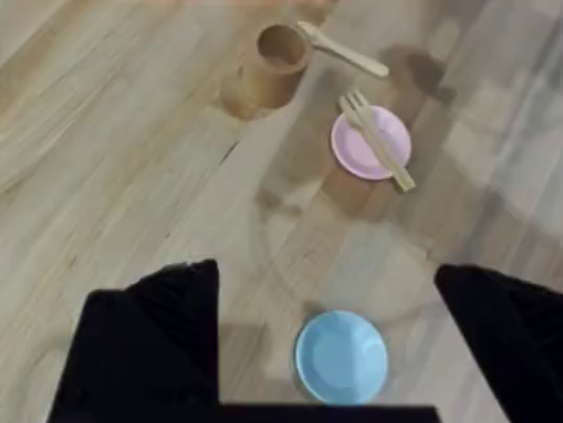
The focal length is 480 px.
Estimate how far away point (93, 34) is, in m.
0.480
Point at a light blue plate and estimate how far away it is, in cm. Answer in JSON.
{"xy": [339, 348], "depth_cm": 41.2}
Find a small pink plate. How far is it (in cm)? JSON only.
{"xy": [351, 149], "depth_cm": 46.6}
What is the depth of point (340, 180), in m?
0.461
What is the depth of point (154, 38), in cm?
48.5
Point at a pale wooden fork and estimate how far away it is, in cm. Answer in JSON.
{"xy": [357, 107], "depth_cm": 46.7}
